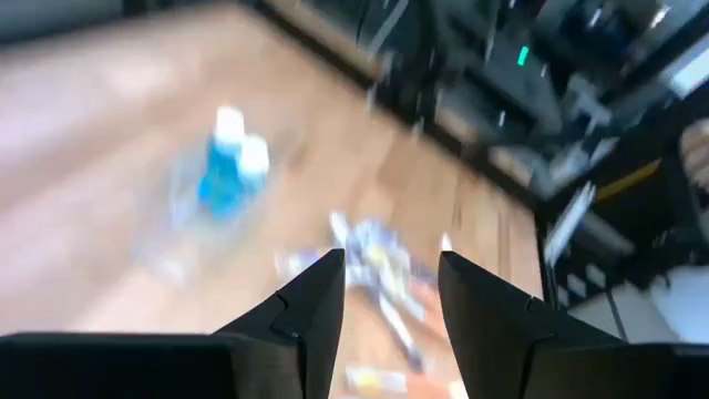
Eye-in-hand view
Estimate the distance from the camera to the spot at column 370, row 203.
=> 488 mm
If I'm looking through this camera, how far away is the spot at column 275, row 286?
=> 342 mm
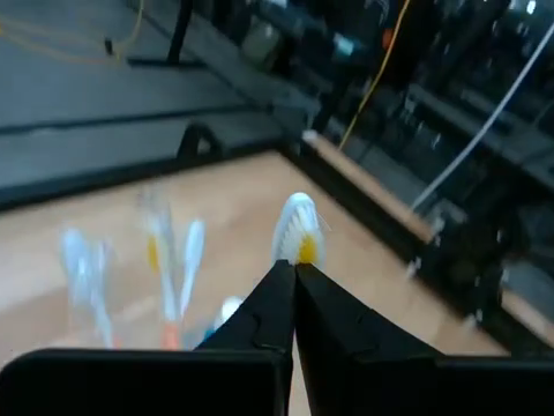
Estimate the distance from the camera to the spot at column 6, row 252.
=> 320 mm
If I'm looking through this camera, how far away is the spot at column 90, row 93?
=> 2173 mm
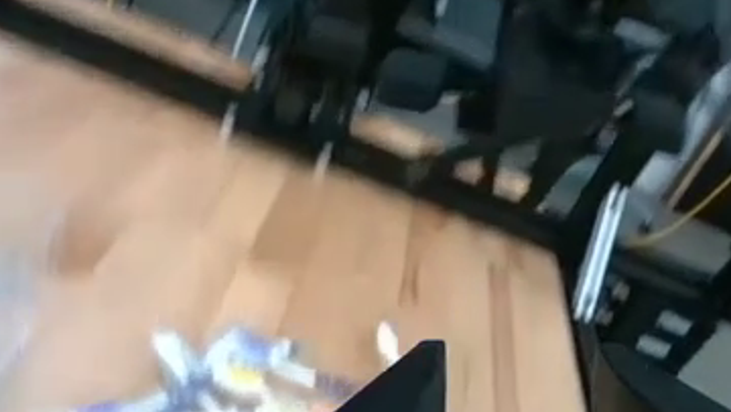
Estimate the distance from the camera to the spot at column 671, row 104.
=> 381 mm
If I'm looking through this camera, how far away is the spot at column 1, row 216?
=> 525 mm
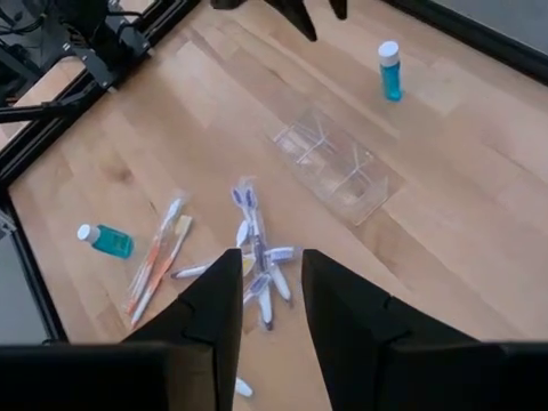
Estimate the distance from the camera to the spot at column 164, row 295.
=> 520 mm
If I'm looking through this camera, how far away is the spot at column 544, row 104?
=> 464 mm
